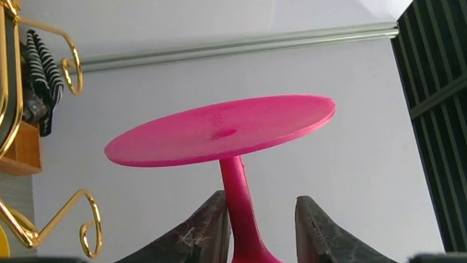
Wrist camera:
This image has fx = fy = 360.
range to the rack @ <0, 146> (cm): 20.3
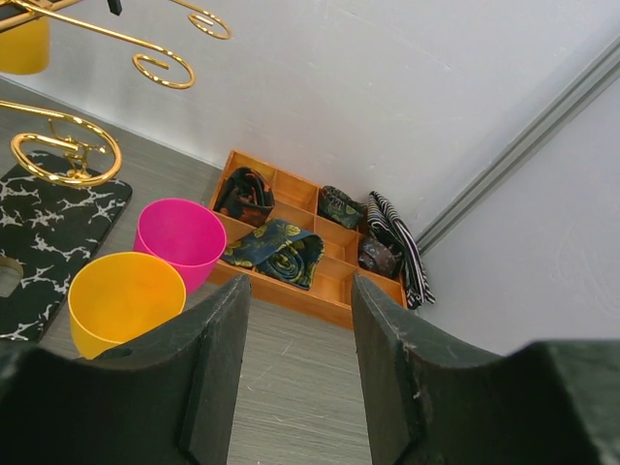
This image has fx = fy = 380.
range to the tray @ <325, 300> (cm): 54.7
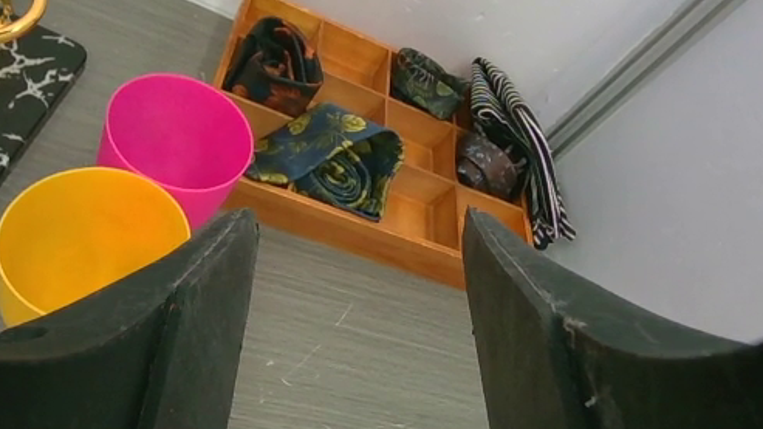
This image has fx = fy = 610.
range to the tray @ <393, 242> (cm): 53.9
